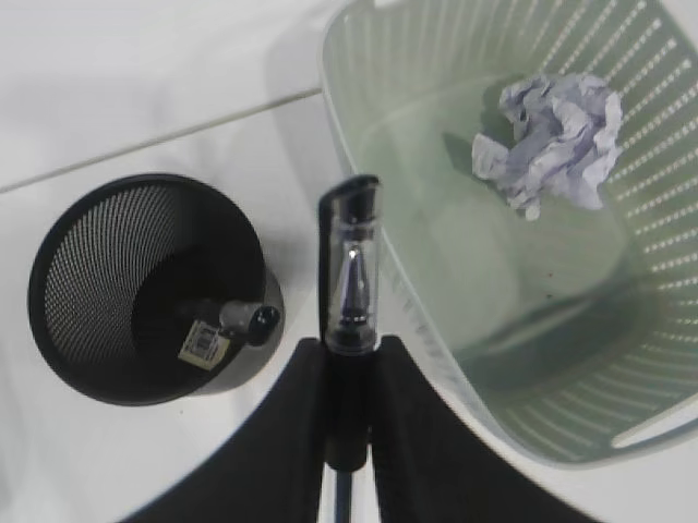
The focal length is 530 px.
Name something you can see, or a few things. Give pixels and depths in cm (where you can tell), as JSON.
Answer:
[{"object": "clear-barrelled pen", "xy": [349, 274]}, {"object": "green basket", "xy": [654, 361], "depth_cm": 26.2}, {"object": "waste paper", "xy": [556, 135], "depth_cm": 25.8}, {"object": "black mesh pen holder", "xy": [147, 288]}]

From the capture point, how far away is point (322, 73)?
21.7cm

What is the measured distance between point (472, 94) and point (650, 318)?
0.158 metres

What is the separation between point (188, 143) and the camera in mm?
310

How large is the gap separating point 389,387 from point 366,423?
0.025 metres

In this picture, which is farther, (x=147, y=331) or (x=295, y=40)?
(x=295, y=40)

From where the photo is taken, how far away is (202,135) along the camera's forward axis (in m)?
0.312

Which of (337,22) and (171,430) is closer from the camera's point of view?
(337,22)

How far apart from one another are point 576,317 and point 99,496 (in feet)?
0.855

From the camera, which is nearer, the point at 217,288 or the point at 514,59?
the point at 217,288

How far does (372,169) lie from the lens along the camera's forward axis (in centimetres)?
30.5

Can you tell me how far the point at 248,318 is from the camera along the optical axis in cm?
16.0

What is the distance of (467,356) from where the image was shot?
0.284 m

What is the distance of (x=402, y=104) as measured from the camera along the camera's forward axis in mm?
312

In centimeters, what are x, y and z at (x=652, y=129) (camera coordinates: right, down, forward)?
(14.6, -5.4, 26.1)

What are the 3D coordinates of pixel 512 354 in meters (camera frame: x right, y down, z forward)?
(0.085, 0.061, 0.286)

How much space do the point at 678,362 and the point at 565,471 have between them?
0.079 m

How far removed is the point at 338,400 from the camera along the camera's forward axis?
110 millimetres
